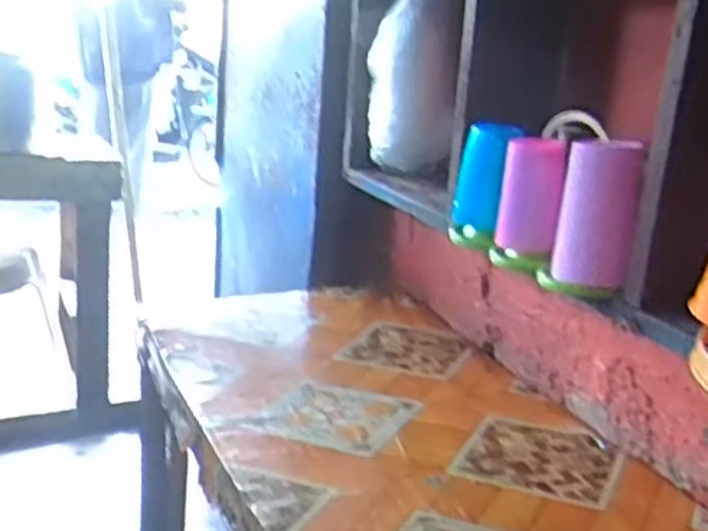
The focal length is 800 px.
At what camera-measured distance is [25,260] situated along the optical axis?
6.460ft

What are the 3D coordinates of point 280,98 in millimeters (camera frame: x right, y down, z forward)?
(-137, -307, 1481)

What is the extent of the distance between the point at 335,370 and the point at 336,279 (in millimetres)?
342

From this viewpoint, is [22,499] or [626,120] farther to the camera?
[22,499]

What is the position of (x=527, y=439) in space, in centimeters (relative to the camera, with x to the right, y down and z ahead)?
(18.6, 18.9, 89.6)

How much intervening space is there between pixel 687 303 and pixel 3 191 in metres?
1.721

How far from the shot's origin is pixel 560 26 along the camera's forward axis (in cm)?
98.6

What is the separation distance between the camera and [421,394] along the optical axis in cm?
98.1

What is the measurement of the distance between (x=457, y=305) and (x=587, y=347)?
10.28 inches

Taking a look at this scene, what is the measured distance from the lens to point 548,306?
39.13 inches

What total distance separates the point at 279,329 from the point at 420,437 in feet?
1.147

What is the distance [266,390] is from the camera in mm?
966

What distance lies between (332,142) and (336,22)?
0.596ft

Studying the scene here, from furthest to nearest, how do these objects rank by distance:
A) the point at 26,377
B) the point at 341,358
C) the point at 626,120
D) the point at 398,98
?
the point at 26,377
the point at 398,98
the point at 341,358
the point at 626,120

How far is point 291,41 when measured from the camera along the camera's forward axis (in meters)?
1.375

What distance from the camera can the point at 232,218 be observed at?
6.225 ft

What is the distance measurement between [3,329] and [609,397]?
1.587 meters

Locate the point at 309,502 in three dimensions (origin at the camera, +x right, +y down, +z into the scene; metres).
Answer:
(-0.042, 0.218, 0.737)

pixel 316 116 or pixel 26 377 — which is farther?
pixel 26 377

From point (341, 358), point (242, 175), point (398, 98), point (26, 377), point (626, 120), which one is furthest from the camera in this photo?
point (26, 377)

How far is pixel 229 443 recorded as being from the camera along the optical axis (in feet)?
2.729

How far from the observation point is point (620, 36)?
884 mm
